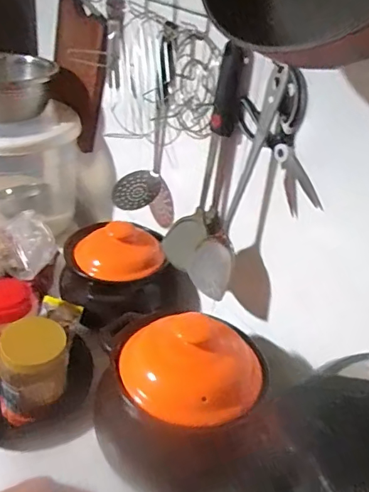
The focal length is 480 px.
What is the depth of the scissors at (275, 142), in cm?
65.7
